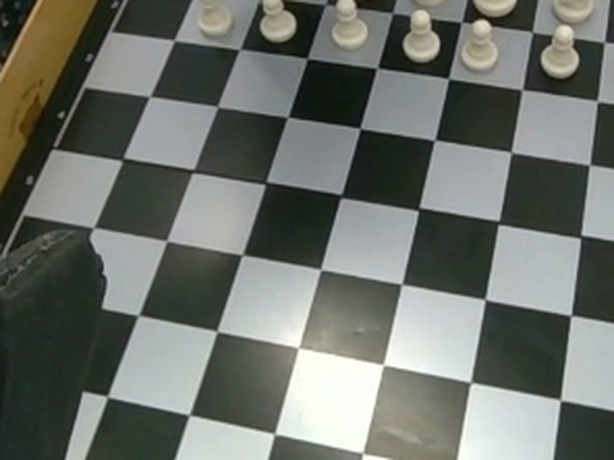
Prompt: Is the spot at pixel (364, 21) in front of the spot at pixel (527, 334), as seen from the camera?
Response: Nope

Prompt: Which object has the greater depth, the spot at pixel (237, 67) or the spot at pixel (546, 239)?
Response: The spot at pixel (237, 67)

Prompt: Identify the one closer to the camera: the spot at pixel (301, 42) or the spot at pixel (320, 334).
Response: The spot at pixel (320, 334)

